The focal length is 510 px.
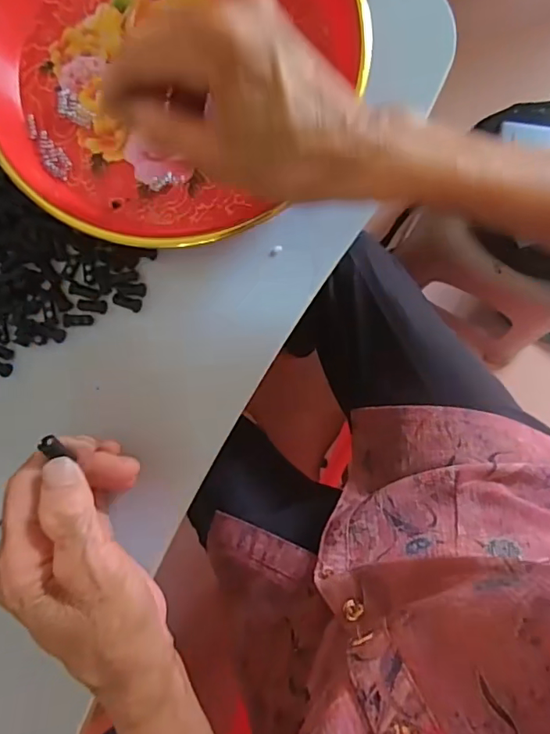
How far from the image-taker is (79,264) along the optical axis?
311mm

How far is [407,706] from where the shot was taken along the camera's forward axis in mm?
224

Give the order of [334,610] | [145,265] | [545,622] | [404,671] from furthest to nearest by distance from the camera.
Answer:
1. [334,610]
2. [145,265]
3. [404,671]
4. [545,622]

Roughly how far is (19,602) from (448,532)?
29.8 cm

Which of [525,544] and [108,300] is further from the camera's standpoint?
[525,544]

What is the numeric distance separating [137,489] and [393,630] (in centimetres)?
16.1

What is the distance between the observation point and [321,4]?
30.3 cm

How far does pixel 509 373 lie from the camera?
3.260ft

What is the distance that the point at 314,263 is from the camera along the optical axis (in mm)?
305

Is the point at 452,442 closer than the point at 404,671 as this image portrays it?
No

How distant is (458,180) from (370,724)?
0.791 feet

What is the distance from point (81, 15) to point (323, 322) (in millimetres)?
329

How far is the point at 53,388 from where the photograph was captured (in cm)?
31.0

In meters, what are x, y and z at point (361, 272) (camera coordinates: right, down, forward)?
(0.089, -0.097, 0.517)

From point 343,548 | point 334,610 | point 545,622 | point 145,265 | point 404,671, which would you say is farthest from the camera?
point 343,548

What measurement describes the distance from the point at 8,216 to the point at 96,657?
0.802 feet

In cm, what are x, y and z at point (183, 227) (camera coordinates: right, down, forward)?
(-5.4, -8.3, 30.6)

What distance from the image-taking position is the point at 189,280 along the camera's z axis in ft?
1.02

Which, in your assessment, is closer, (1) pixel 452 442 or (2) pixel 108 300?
(2) pixel 108 300

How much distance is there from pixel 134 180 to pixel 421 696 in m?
0.31

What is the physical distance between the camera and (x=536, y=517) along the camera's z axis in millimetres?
381

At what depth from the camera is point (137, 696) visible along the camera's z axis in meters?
0.25

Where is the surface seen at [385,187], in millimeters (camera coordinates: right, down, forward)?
(48, -77, 216)
